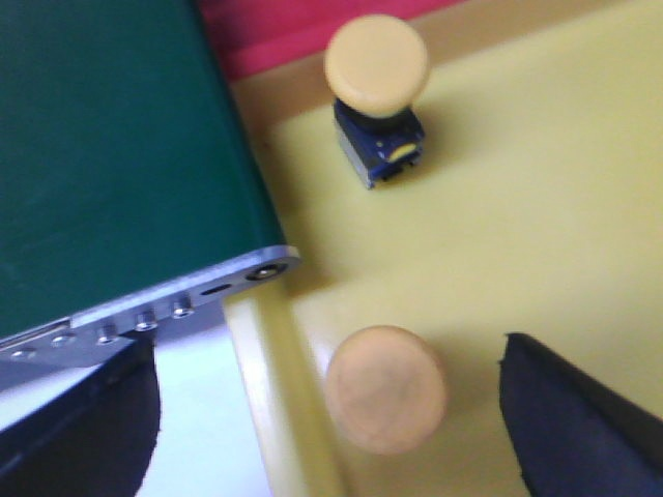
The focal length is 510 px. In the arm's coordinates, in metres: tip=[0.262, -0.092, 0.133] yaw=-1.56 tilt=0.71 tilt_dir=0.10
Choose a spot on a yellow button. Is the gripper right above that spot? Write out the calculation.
Yellow button: pixel (376, 57)
Spot straight below the gripper: (353, 387)
Error right in the picture: about 0.013 m
Error up in the picture: about 0.115 m
Picture right, in the arm's axes = (cos(yaw), sin(yaw)) = (cos(-1.56), sin(-1.56)) = (0.011, -1.000)
Picture up, in the arm's axes = (-sin(yaw), cos(yaw)) = (1.000, 0.011)
Move = error right * picture right + error up * picture up = 0.013 * (0.011, -1.000) + 0.115 * (1.000, 0.011) = (0.115, -0.012) m
Goal = tip + move = (0.262, -0.092) + (0.115, -0.012) = (0.377, -0.104) m
Distance to move = sqrt(0.115^2 + (-0.012)^2) = 0.116 m
Lined up (within 0.02 m)? 0.116 >= 0.02, so no
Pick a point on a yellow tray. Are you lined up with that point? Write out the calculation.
Yellow tray: pixel (523, 227)
Spot straight below the gripper: (353, 387)
Error right in the picture: about 0.080 m
Error up in the picture: about 0.075 m
Picture right, in the arm's axes = (cos(yaw), sin(yaw)) = (cos(-1.56), sin(-1.56)) = (0.011, -1.000)
Picture up, in the arm's axes = (-sin(yaw), cos(yaw)) = (1.000, 0.011)
Move = error right * picture right + error up * picture up = 0.080 * (0.011, -1.000) + 0.075 * (1.000, 0.011) = (0.076, -0.079) m
Goal = tip + move = (0.262, -0.092) + (0.076, -0.079) = (0.338, -0.171) m
Distance to move = sqrt(0.076^2 + (-0.079)^2) = 0.110 m
Lined up (within 0.02 m)? 0.110 >= 0.02, so no
